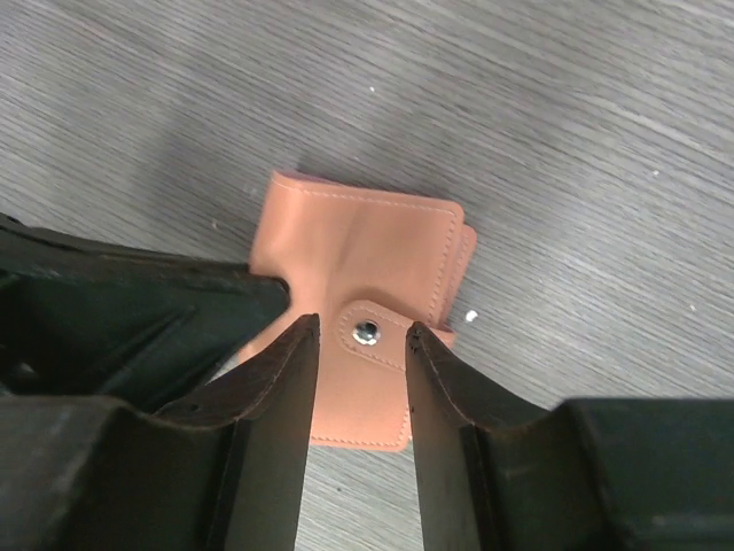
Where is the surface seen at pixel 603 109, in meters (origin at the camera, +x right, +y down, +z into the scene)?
(0.082, -0.058, 0.155)

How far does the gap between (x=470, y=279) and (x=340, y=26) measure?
0.350ft

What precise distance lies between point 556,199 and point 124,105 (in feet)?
0.580

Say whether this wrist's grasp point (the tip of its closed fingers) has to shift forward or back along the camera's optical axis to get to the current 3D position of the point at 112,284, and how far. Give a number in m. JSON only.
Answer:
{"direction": "back", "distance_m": 0.030}

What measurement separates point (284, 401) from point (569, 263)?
125 millimetres

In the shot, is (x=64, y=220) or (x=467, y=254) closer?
(x=467, y=254)

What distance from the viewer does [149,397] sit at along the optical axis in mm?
140

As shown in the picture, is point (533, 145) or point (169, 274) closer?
point (169, 274)

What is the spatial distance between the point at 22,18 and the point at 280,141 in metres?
0.119

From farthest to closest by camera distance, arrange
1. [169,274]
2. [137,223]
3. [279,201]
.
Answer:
[137,223] > [279,201] > [169,274]

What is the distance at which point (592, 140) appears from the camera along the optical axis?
0.520 ft

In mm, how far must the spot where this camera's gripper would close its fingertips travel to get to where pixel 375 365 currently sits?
27

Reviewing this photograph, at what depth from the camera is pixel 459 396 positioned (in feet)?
0.274

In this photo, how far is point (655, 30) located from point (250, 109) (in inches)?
5.72

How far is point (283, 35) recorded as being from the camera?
167mm

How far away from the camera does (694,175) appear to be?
15.6 cm

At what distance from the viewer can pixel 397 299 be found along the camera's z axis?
16.3 centimetres

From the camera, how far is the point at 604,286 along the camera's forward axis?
0.170 meters

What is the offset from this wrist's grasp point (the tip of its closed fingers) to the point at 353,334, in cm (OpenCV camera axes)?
(-0.3, 0.4, 1.7)

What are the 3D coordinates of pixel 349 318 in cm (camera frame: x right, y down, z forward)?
(-0.7, 1.6, 16.5)

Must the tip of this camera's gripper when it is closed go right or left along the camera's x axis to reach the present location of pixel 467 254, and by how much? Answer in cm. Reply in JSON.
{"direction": "right", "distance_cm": 4.1}

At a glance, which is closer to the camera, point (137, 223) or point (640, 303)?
point (640, 303)

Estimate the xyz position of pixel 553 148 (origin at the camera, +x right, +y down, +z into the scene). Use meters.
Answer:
(0.067, -0.046, 0.161)

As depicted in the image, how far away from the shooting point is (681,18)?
145mm

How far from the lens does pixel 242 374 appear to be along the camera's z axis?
95 millimetres

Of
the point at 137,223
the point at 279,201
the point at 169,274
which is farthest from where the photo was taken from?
the point at 137,223

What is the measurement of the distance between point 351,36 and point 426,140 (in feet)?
0.153
